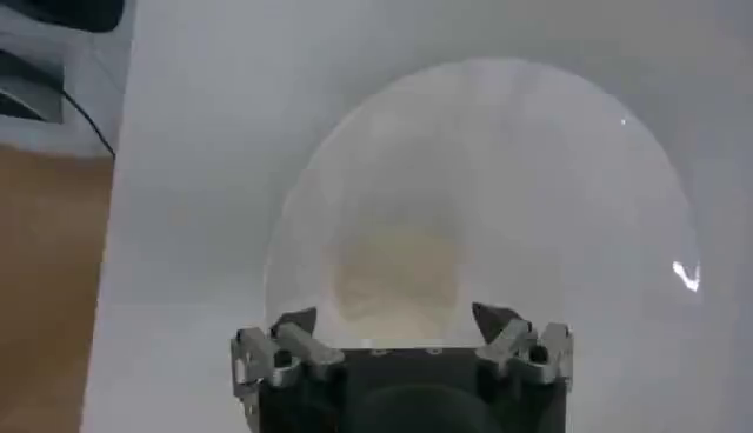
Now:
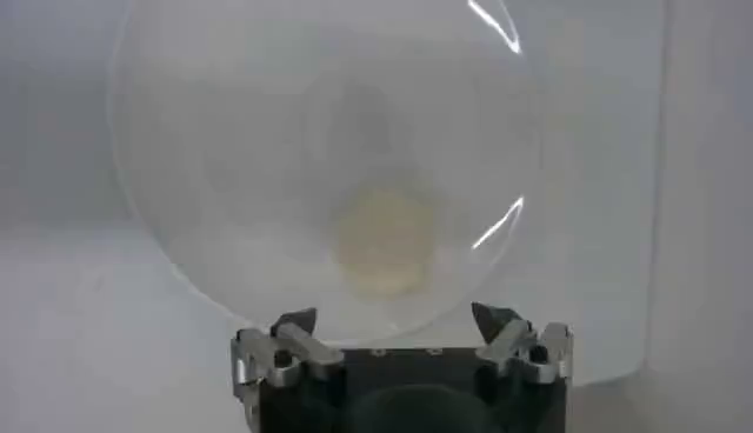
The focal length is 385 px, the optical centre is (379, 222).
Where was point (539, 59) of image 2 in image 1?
[706, 222]
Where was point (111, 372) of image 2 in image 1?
out of view
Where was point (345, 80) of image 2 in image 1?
[494, 240]
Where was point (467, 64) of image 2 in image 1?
[628, 231]
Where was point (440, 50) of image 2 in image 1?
[600, 213]
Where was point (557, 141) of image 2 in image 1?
[716, 314]
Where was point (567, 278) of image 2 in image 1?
out of view
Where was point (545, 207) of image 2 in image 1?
[695, 389]
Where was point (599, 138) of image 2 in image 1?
out of view
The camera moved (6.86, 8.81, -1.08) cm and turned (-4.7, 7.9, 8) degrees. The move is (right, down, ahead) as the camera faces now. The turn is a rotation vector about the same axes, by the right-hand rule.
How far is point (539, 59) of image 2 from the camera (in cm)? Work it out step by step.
Same point in image 1: (706, 222)
Lens distortion: small
With the camera's turn undone = (706, 222) rotated by (4.7, -7.9, -8) degrees = (621, 154)
Disparity in y = 154 - 59 = 95 px
Pixels from centre = 154 - 222 = -68 px
Depth = (focal length × move down - pixels from centre × move ahead) / disparity = (385 × 8.81 - (-68) × (-1.08)) / 95 = (3391.85 - 73.44) / 95 = 3318.41 / 95 = 34.9 cm
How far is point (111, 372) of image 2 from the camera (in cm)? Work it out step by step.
Same point in image 1: out of view, so can't triangulate
Depth by eye ≈ 25.9 cm
